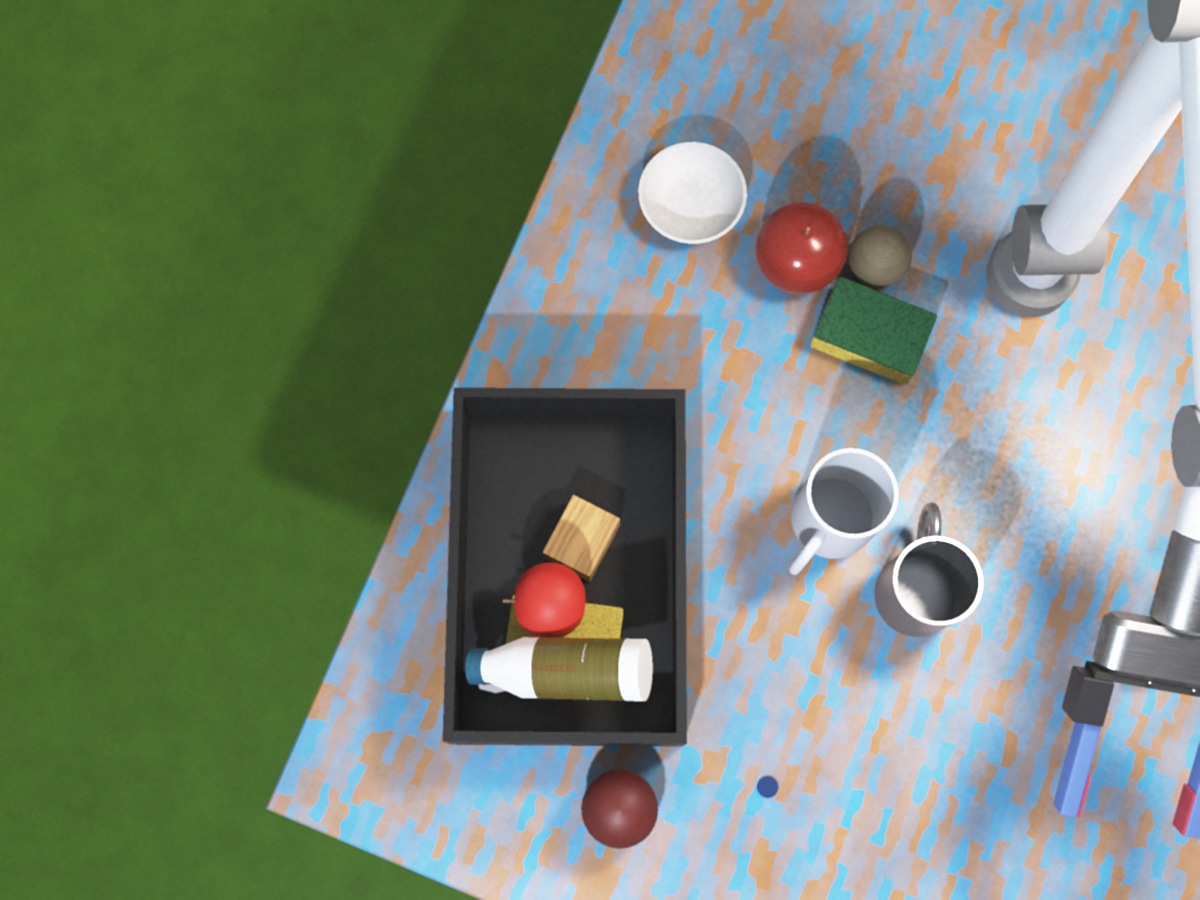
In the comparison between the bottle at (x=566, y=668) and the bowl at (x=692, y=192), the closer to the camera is the bottle.
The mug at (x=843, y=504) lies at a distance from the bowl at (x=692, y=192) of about 1.1 ft.
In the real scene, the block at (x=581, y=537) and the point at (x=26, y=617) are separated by 4.0 ft, point to point.
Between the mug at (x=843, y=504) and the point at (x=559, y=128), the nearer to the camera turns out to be the mug at (x=843, y=504).
